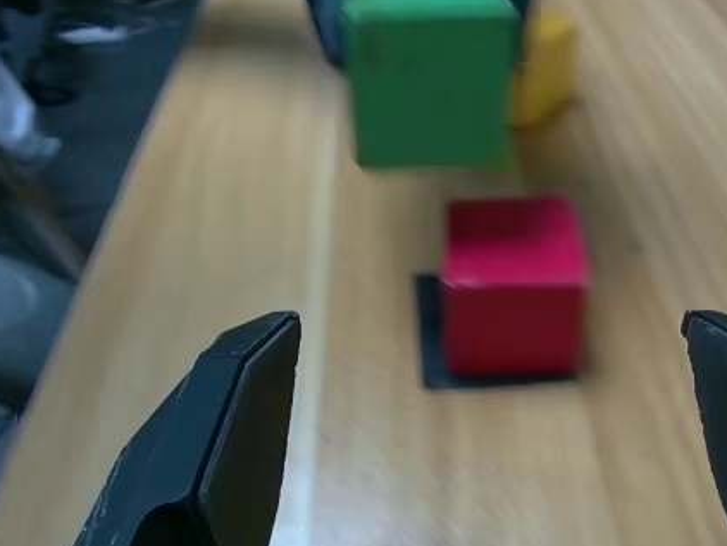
Determine the additional camera distance of pixel x=161, y=254 over pixel x=495, y=524.
(1) 12.1 in
(2) 3.7 in
(3) 5.5 in
(4) 8.2 in
Answer: 2
Determine the additional camera distance of pixel x=374, y=176 over pixel x=245, y=512.
(1) 15.1 in
(2) 7.7 in
Answer: 2
Determine the additional camera distance of pixel x=7, y=519 over pixel x=185, y=474.
(1) 6.0 in
(2) 8.9 in
(3) 4.0 in
(4) 2.7 in
Answer: 3
How far is pixel x=242, y=78 from me, looking through this camera?
(1) 14.2 in
(2) 8.7 in
Answer: 1
Compute the norm of the vector from pixel x=374, y=176 to pixel x=245, y=512.
(1) 17.5 in
(2) 8.3 in
(3) 3.9 in
(4) 1.9 in
Answer: 2
